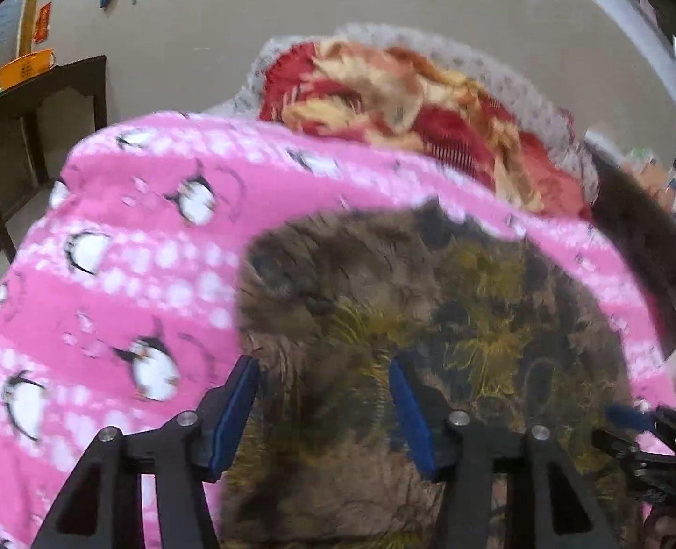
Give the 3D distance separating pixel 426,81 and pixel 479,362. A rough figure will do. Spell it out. Seventy-one centimetres
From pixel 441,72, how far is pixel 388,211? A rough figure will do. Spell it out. Seventy-one centimetres
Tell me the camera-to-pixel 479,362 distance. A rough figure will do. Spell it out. Nineteen centimetres
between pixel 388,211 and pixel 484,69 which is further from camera Pixel 484,69
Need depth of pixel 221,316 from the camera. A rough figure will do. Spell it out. Nineteen centimetres
